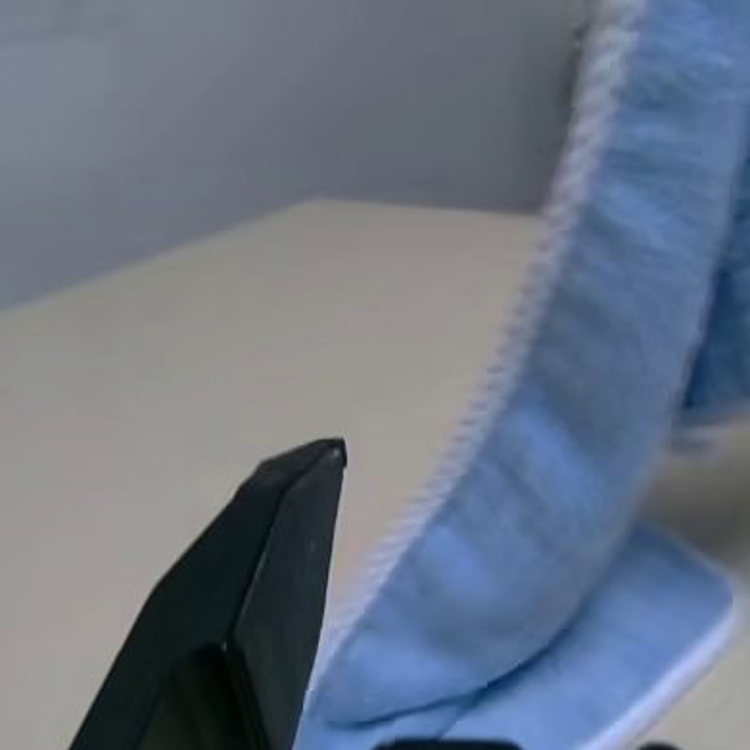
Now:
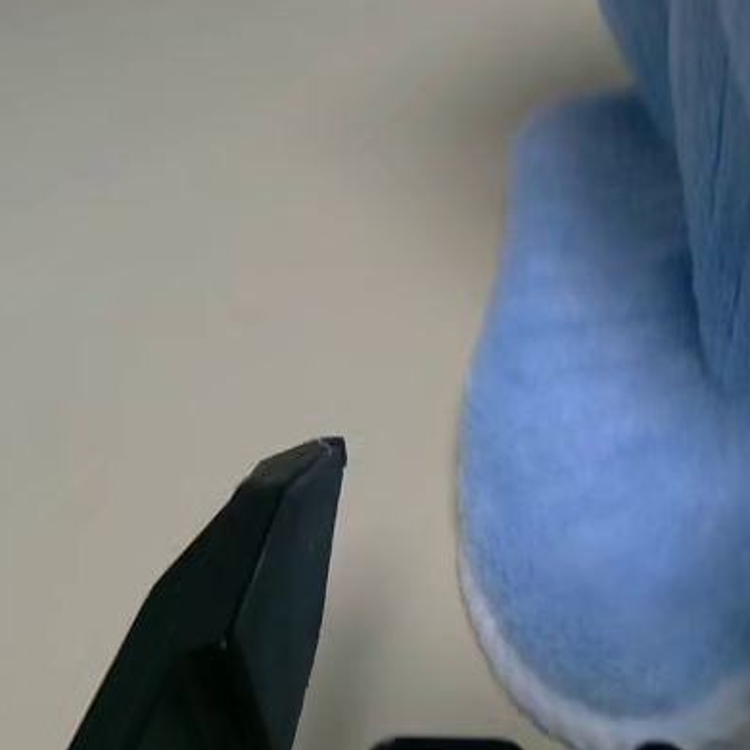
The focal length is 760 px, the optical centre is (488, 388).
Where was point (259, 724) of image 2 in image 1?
on the gripper
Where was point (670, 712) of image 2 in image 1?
out of view
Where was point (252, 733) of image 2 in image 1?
on the gripper
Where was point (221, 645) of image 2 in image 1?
on the gripper
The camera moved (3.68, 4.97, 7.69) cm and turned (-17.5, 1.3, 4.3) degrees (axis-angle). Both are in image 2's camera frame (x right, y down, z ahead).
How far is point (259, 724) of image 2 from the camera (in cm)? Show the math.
Same point in image 1: it moves with the camera, so can't triangulate
Depth by eye ≈ 8.2 cm
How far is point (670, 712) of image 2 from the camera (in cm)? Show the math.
Same point in image 1: out of view, so can't triangulate
Depth by eye ≈ 15.4 cm
